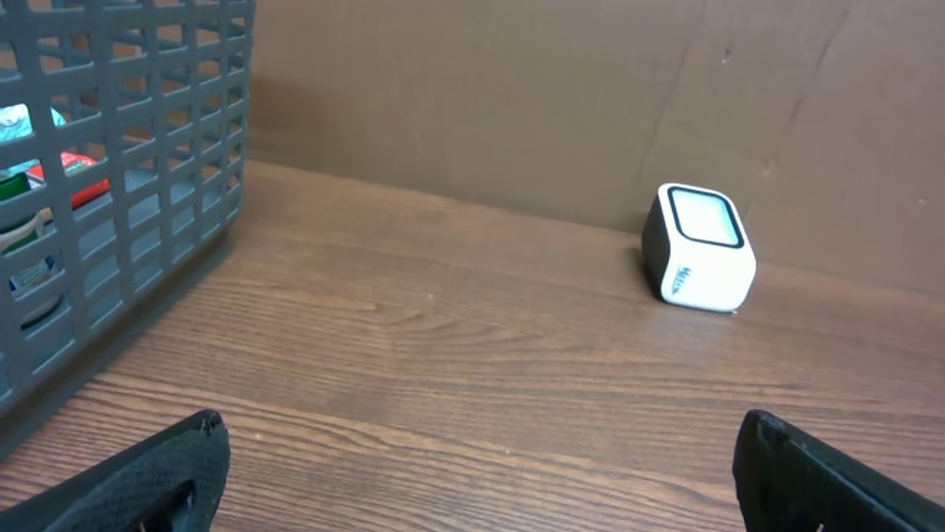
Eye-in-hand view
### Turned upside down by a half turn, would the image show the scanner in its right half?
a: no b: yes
a

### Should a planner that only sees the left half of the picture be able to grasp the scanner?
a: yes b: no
b

